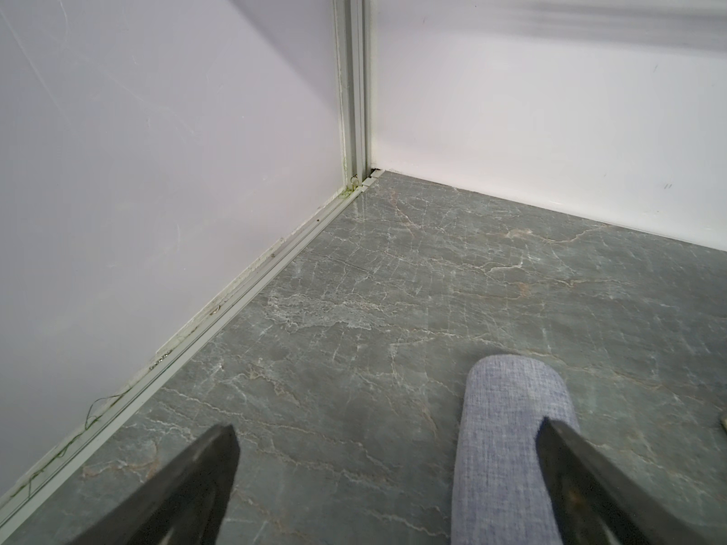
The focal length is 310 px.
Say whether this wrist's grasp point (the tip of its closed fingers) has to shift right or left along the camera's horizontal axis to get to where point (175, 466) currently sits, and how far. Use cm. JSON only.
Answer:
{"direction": "left", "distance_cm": 5.0}

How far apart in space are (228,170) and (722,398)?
1.436 ft

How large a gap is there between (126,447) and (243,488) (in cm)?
8.1

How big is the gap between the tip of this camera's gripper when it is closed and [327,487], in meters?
0.110

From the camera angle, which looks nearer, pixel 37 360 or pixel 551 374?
pixel 551 374

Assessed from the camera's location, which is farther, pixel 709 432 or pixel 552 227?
pixel 552 227

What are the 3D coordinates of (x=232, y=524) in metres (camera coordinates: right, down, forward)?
(-0.069, 0.126, 0.170)

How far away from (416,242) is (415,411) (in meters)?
0.180

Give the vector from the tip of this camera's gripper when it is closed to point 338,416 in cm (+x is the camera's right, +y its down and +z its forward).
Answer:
(-2.1, 4.0, 11.3)

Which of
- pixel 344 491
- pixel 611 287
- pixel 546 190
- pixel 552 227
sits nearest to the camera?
pixel 344 491

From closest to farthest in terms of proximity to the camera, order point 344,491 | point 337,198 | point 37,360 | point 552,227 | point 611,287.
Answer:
point 344,491, point 37,360, point 611,287, point 552,227, point 337,198

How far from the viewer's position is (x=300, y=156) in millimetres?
393

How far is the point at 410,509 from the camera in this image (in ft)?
0.554

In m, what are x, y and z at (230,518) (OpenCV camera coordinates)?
(-0.071, 0.124, 0.171)

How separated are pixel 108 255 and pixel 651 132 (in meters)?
0.529

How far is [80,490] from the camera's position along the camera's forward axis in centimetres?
18.5

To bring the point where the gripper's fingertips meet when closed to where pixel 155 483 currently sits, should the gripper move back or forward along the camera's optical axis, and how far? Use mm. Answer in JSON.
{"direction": "back", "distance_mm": 22}

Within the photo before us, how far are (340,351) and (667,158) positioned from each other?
0.410 m

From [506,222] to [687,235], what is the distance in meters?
0.214

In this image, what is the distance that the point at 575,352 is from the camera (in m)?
0.233

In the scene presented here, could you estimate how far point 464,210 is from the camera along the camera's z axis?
1.252ft

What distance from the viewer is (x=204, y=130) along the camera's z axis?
0.275m

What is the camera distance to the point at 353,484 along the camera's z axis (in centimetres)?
17.9

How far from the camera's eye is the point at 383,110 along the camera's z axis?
44.7 centimetres

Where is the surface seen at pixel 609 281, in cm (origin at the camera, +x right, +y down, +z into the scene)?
(24.2, 0.8, 28.5)

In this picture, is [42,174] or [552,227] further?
[552,227]

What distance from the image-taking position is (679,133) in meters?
0.307
